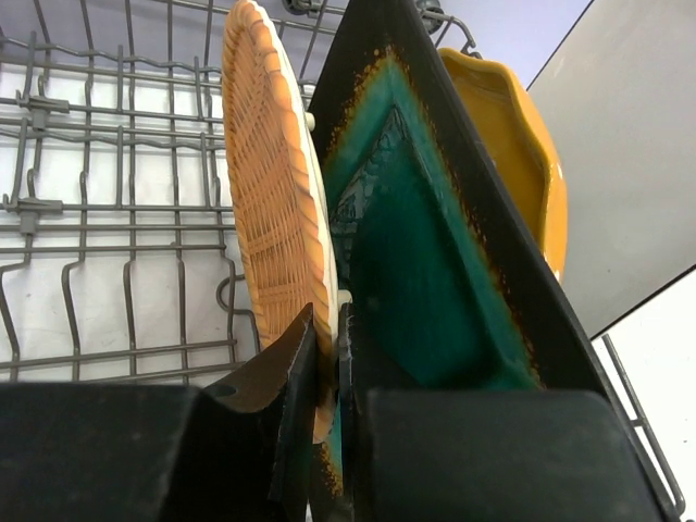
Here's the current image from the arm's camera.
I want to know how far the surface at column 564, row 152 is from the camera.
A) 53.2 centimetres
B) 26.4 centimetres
B) 26.4 centimetres
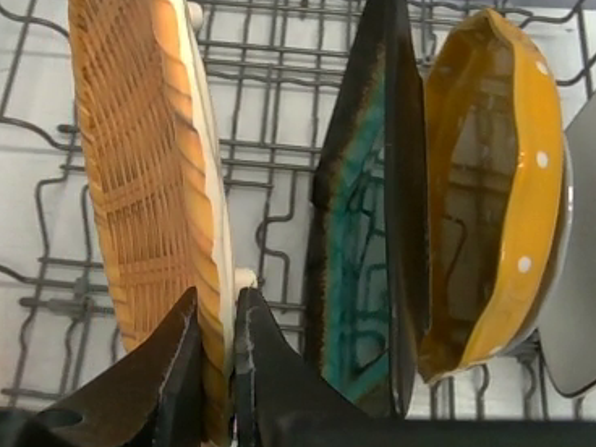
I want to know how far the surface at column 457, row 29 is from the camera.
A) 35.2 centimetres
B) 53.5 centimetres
A) 35.2 centimetres
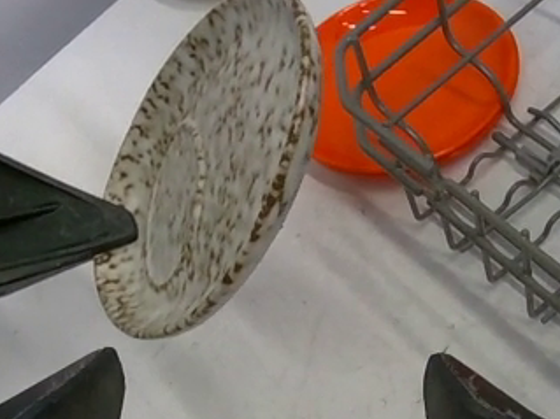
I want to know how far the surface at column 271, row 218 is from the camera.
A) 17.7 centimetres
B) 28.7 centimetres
A) 17.7 centimetres
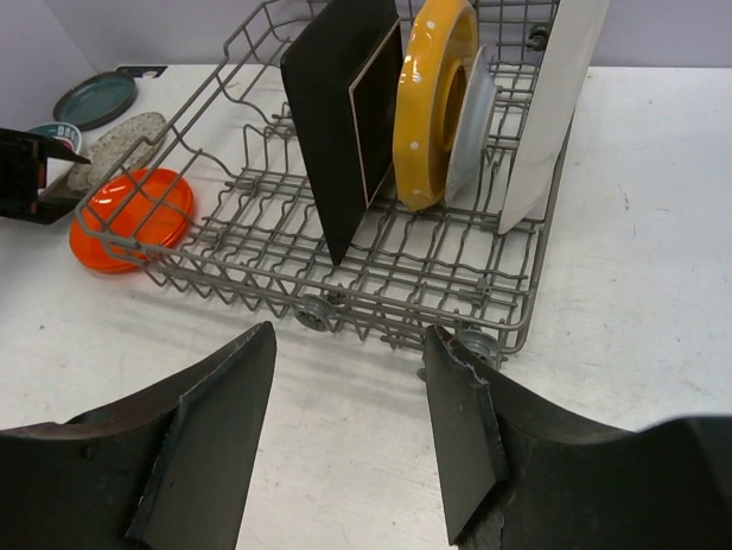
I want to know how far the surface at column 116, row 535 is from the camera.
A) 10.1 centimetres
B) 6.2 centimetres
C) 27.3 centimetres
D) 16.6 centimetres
B) 6.2 centimetres
